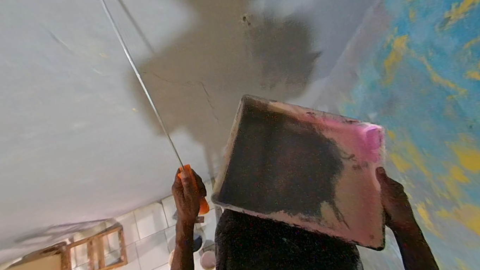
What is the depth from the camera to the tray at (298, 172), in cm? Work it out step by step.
Opposite edges: (213, 188), (384, 236)
Actual size across the view: about 42.9 cm
Size in pixels = sqrt((384 - 213)^2 + (236 - 188)^2) = 178 px
Focal length: about 210 px
Distance from the camera = focal length * actual size / size in pixels = 210 * 42.9 / 178 = 50.6 cm
